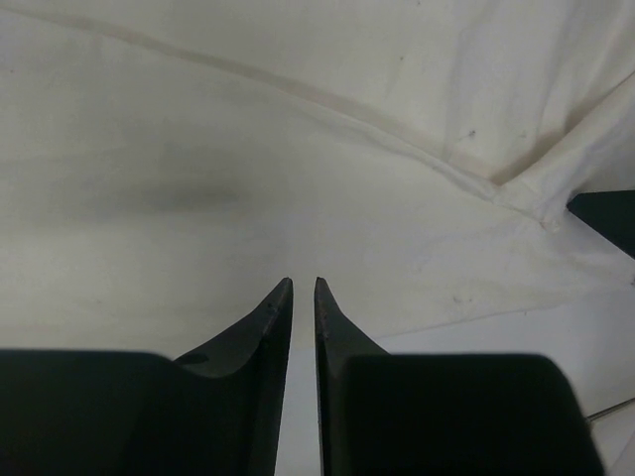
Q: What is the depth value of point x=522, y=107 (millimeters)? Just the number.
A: 233
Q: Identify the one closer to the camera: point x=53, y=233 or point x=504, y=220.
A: point x=53, y=233
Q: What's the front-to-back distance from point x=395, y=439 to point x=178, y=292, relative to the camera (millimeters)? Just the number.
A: 149
